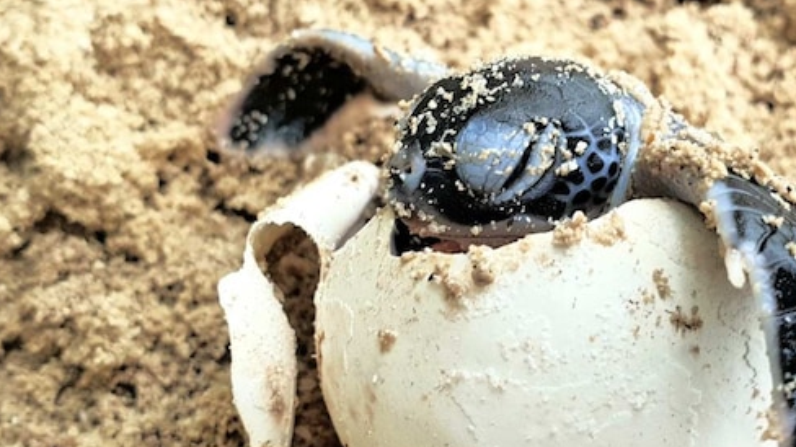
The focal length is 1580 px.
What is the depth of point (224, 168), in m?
0.178
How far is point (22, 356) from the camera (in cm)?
17.1
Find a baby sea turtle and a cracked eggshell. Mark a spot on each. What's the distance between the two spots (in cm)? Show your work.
Baby sea turtle: pixel (588, 172), depth ≈ 14.4 cm
Cracked eggshell: pixel (555, 392), depth ≈ 13.4 cm
Difference across the image ≈ 1.9 cm
Depth difference = 14.4 - 13.4 = 1.0 cm
Distance = sqrt(difference across the image^2 + depth difference^2) = sqrt(1.9^2 + 1.0^2) = 2.1 cm
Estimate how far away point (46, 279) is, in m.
0.171
